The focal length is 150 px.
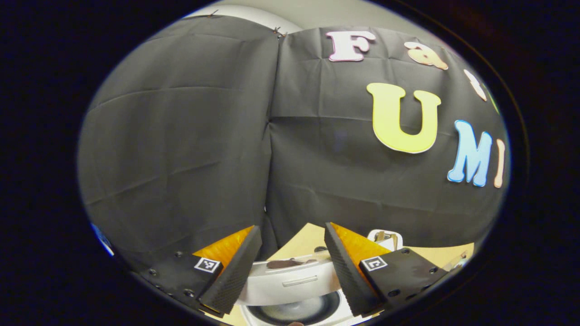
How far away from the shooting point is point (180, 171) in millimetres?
400

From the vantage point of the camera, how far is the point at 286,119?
2.170 feet

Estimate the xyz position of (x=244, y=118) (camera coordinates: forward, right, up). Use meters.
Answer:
(0.555, -0.191, 0.226)

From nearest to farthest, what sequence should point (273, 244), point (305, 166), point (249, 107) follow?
point (249, 107)
point (305, 166)
point (273, 244)

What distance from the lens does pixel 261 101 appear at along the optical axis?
1.933 ft

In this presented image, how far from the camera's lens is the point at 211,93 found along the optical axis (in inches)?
16.75

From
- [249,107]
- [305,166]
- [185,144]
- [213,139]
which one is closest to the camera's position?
[185,144]

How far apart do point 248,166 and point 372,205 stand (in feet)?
1.910

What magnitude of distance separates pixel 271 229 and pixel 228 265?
85.0cm

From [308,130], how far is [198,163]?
480mm

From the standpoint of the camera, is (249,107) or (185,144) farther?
(249,107)

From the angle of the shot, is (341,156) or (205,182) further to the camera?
(341,156)

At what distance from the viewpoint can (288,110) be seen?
64.6 cm

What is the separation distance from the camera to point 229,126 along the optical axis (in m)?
0.512

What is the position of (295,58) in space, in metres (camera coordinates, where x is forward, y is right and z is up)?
(0.558, 0.028, 0.648)

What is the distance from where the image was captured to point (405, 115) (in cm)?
38.9

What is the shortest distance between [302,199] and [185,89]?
0.764 m

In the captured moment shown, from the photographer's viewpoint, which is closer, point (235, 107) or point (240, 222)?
point (235, 107)

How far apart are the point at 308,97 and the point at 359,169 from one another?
0.423 m

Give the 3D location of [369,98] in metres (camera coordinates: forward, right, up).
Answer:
(0.453, 0.317, 0.307)

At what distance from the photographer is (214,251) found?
0.080 m

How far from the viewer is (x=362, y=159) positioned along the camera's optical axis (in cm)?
53.3

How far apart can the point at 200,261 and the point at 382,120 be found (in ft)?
2.041
